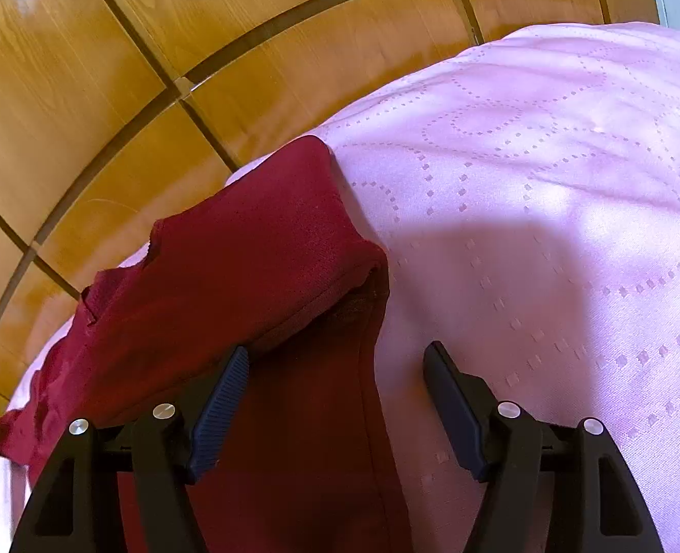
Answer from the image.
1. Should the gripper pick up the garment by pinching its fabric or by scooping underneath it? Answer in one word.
Pinching
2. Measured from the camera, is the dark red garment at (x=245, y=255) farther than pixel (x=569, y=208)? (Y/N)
Y.
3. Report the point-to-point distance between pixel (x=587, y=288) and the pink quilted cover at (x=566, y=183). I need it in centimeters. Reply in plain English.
Around 6.5 cm.
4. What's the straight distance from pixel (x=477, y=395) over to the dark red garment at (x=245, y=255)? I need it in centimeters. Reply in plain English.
approx 13.5 cm
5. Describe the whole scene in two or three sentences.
A dark red piece of clothing is spread out, partly folded over, on a shiny pink-purple cover with a pattern of small dotted lines. Behind it is a glossy, wood-look surface divided into panels by dark lines. Two black gripper fingers reach in from the bottom of the view, and a shadow falls across the cover.
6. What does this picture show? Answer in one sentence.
A dark red garment lies partly folded on a pale pink-purple patterned cover, with the two black fingers of a gripper in front of it.
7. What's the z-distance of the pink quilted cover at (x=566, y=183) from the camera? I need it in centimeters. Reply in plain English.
It's 12.7 cm away.
